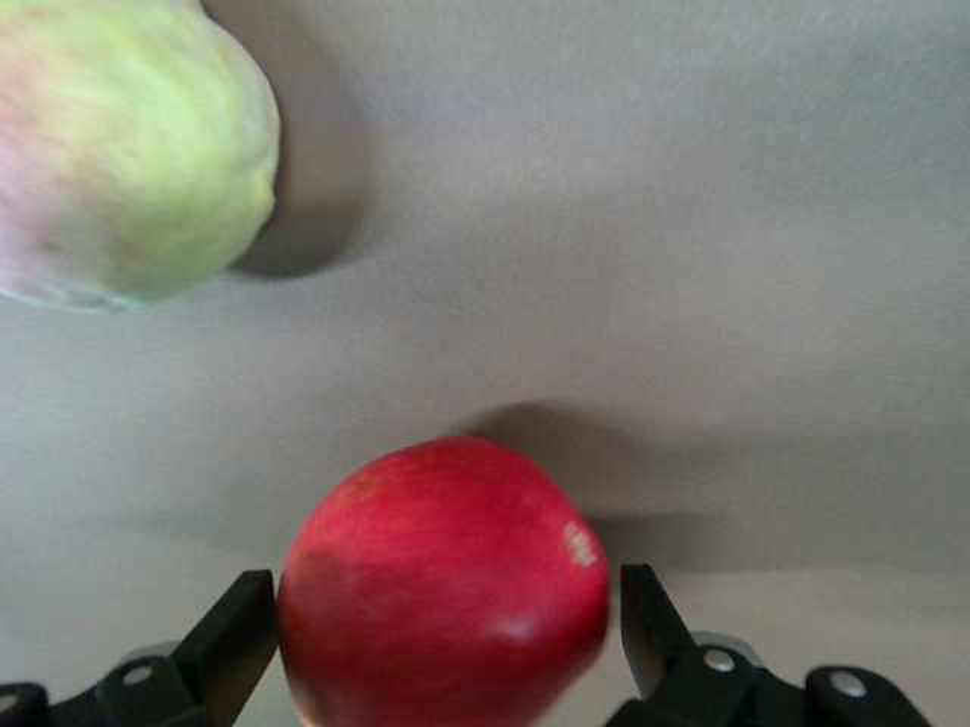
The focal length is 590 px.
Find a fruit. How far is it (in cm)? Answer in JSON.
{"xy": [443, 602], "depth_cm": 11.1}
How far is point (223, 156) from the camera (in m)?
0.112
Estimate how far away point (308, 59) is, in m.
0.136
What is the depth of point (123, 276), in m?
0.111
